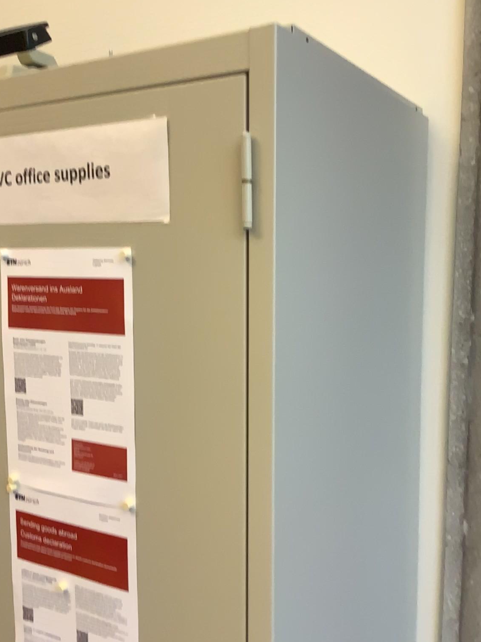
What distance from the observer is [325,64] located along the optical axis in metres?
0.74

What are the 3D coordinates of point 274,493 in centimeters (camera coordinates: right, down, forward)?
(4, 18, 69)

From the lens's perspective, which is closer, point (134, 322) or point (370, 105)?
point (134, 322)

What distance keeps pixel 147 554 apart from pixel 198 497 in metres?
0.11

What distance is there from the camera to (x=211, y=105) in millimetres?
675

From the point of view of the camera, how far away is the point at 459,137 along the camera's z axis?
105cm

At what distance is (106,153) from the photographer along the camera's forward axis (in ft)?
2.46

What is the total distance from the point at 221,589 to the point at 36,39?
762 millimetres

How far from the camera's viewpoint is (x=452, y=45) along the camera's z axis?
1053 mm

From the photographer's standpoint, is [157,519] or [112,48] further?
[112,48]

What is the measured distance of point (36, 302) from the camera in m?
0.83

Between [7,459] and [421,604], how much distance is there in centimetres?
73

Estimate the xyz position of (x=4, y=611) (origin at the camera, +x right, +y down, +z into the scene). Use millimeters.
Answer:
(-313, 386, 913)

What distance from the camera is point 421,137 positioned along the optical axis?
103 cm

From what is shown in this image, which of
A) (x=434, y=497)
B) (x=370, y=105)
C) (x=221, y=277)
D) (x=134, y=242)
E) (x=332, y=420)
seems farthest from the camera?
(x=434, y=497)

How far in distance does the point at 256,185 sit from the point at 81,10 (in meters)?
1.03

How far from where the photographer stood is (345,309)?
2.65 feet

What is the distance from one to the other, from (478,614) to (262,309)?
2.45 feet

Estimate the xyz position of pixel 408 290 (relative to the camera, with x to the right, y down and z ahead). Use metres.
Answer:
(0.26, -0.05, 1.02)

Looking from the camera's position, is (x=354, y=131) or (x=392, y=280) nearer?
(x=354, y=131)

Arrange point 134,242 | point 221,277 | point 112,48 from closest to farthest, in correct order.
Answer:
point 221,277
point 134,242
point 112,48

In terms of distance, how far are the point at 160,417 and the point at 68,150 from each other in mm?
323

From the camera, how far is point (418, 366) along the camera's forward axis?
1.07m
